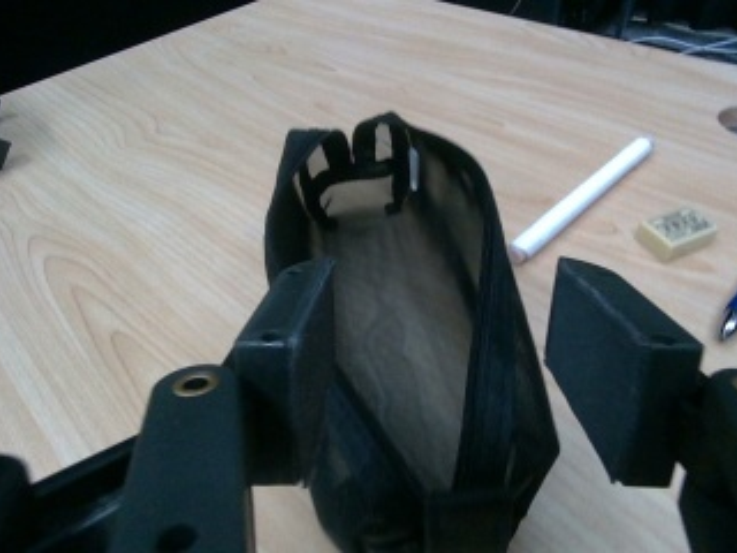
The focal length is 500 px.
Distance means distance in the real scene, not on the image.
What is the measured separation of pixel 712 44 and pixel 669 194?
1842 millimetres

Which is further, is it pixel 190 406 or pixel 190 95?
pixel 190 95

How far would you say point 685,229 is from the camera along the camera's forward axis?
0.250 m

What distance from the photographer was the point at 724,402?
6.2cm

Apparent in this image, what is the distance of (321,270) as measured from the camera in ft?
0.322

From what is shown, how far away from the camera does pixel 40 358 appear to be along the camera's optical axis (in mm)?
252

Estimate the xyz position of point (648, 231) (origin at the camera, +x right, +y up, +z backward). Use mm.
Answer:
(147, 24, -254)

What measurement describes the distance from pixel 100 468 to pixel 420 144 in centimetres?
21.8

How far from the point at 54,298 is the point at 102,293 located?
27 mm

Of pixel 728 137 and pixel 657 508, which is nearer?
pixel 657 508

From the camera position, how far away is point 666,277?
24.4cm

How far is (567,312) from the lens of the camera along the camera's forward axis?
3.73 inches

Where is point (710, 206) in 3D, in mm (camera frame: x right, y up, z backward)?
(198, 41, -278)

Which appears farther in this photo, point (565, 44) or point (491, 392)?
point (565, 44)

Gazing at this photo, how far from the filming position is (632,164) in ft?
0.995

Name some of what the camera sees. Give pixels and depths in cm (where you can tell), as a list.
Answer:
- small eraser (675, 231): 25.0 cm
- black mesh pencil pouch (401, 302)
- white stick (583, 194): 28.1 cm

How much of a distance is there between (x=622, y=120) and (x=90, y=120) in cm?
42.5

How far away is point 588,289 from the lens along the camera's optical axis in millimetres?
88
